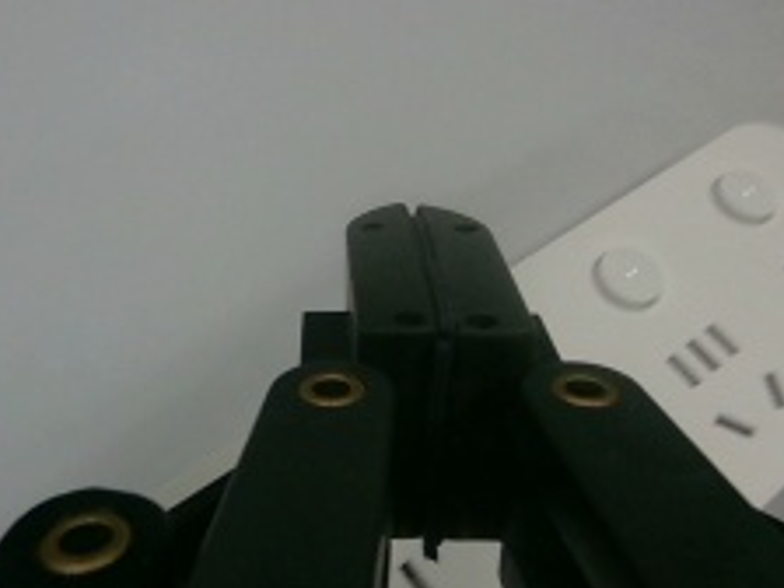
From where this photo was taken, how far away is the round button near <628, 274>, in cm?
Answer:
16.6 cm.
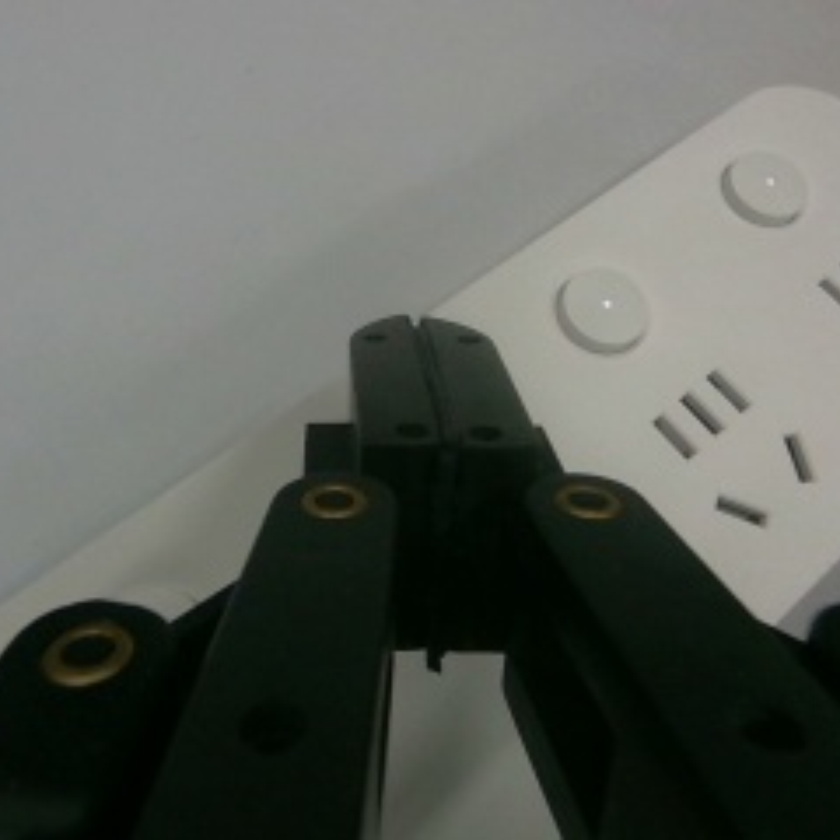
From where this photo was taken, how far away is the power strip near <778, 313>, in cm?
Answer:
12.6 cm.
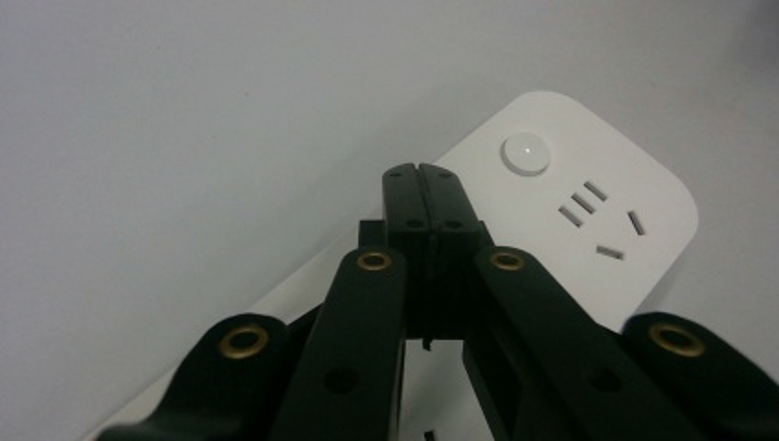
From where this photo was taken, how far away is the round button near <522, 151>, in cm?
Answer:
12.2 cm.
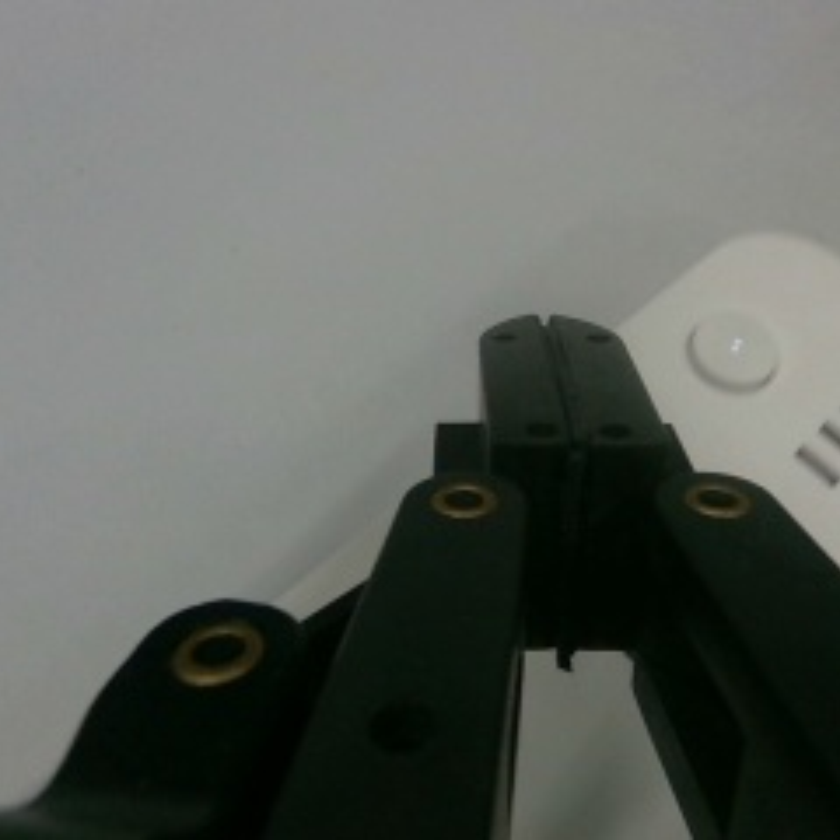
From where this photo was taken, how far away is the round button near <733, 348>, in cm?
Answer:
12.8 cm.
